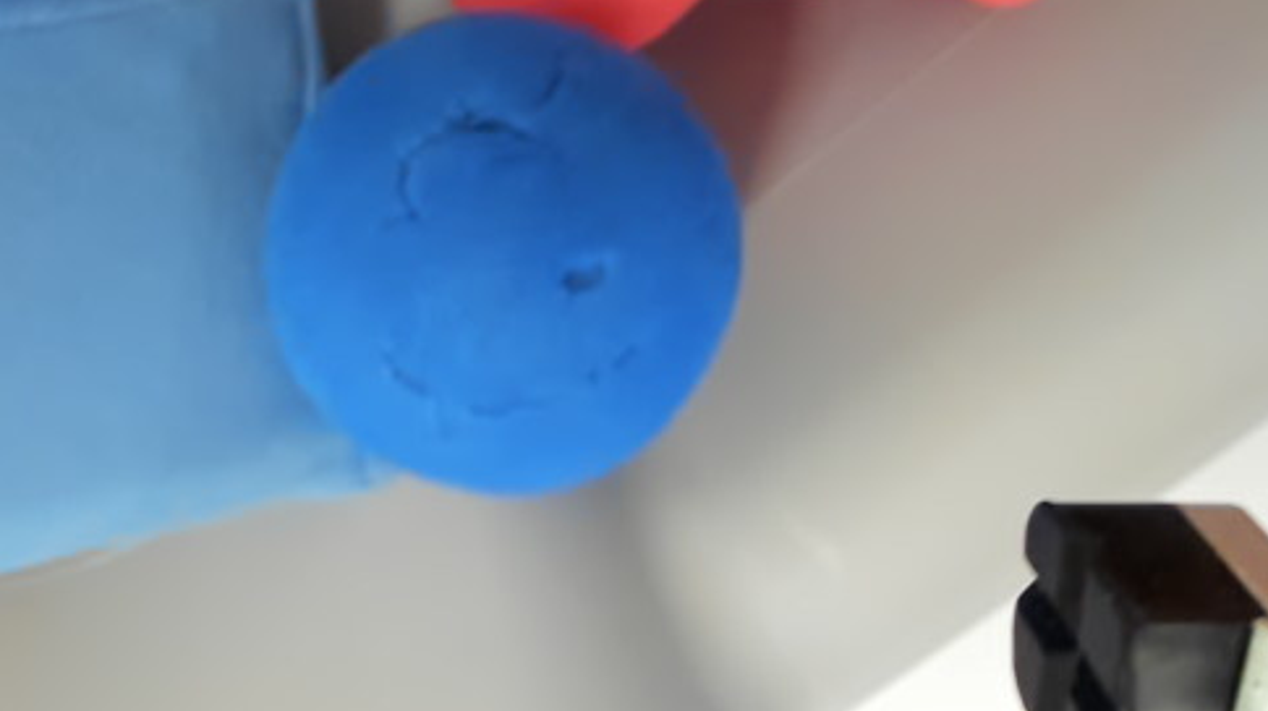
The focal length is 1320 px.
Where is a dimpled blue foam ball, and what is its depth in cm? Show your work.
Pixel: (503, 233)
Endpoints: (402, 467), (601, 43)
Apparent span = √((601 − 402)² + (467 − 43)²) = 468 px
Physical span ≈ 5.5 cm
Depth = focal length × physical span / apparent span = 1320 × 5.5 / 468 = 15.5 cm
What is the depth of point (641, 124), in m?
0.152
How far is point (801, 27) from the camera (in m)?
0.212
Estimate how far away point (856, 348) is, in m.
0.184
